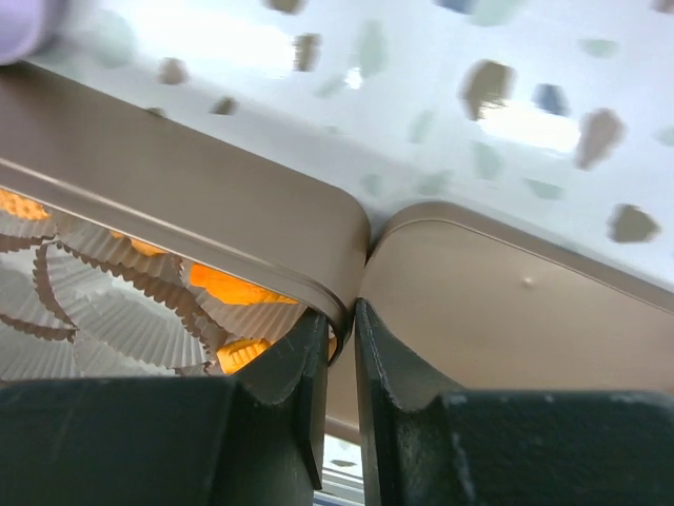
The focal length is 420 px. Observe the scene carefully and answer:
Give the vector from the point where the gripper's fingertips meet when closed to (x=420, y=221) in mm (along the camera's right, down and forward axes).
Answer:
(31, -32, 11)

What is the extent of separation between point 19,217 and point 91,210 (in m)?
0.091

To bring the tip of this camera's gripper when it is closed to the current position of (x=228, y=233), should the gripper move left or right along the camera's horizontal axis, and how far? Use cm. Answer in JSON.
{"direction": "left", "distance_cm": 3.4}

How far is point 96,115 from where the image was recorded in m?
0.143

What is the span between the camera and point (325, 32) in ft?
0.425

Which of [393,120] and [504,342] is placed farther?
[504,342]

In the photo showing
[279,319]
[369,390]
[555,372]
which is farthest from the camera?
[555,372]

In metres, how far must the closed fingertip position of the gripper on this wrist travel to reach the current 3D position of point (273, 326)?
0.044

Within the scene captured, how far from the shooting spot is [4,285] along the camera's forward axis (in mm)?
199

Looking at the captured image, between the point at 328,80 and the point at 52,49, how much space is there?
0.101 metres

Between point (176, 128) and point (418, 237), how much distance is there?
101 mm

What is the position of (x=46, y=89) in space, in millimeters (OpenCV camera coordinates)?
(-105, -60, 144)

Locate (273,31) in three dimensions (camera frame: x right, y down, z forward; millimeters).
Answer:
(-23, -73, 132)

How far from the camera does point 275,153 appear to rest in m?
0.160

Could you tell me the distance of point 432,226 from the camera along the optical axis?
16.1 centimetres

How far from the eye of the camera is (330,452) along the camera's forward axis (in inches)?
12.54

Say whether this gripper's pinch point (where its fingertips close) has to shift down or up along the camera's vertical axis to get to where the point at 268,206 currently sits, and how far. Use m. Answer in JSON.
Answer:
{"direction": "up", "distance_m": 0.036}

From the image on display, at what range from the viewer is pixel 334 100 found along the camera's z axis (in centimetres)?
14.3

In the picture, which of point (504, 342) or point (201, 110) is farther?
point (504, 342)

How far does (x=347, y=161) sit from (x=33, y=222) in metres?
0.140

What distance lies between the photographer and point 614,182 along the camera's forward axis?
0.477ft

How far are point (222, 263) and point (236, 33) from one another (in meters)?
0.076

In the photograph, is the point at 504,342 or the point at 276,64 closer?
the point at 276,64

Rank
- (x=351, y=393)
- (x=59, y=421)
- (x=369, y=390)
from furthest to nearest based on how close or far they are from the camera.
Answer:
1. (x=351, y=393)
2. (x=369, y=390)
3. (x=59, y=421)

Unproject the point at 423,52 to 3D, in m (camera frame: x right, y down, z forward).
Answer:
(0.025, -0.065, 0.129)

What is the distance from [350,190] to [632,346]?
0.145m

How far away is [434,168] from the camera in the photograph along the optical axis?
0.153 m
